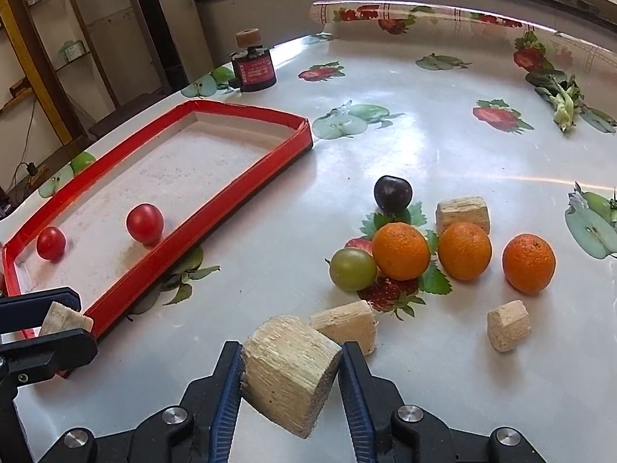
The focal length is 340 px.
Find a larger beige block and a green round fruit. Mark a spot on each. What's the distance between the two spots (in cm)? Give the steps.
Larger beige block: pixel (290, 362), depth ≈ 10.1 cm
Green round fruit: pixel (351, 266), depth ≈ 19.1 cm
Difference in the image plane ≈ 4.6 cm
Depth difference = 19.1 − 10.1 = 9.0 cm
Straight-line distance = √(difference in the image plane² + depth difference²) = √(4.6² + 9.0²) = 10.1 cm
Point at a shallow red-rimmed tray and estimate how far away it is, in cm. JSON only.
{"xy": [257, 140], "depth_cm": 33.5}
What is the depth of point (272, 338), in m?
0.11
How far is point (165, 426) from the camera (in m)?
0.07
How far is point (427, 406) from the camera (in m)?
0.15
